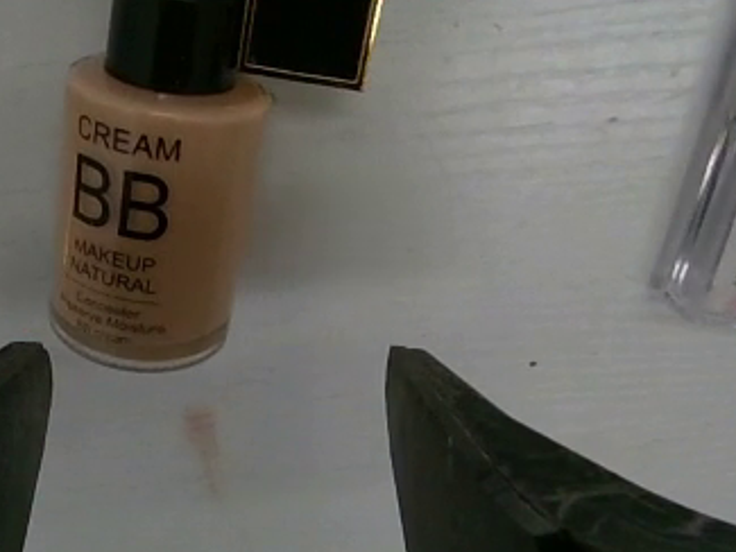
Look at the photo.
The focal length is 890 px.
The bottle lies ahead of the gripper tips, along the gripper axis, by 3.0 cm.
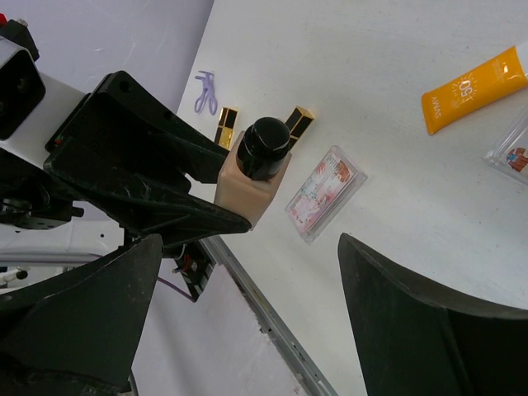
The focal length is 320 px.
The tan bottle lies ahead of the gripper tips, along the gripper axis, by 3.0 cm.
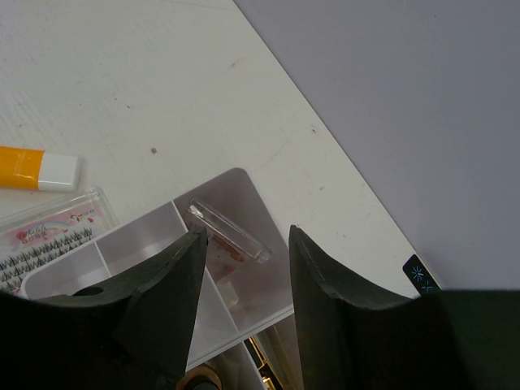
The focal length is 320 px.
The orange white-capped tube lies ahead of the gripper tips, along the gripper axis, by 10.3 cm.
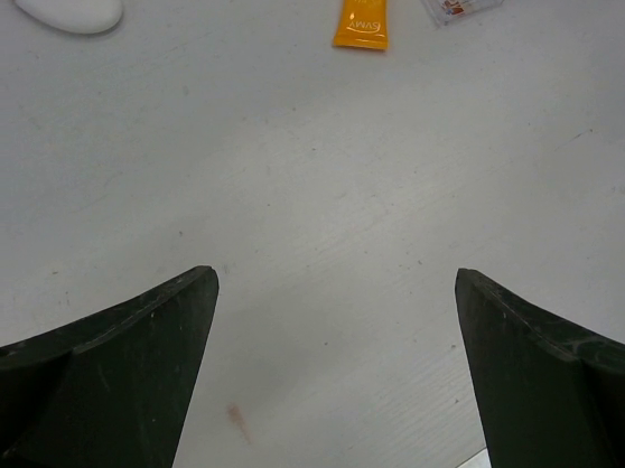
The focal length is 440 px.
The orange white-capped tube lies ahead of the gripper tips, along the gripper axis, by 27.7 cm.
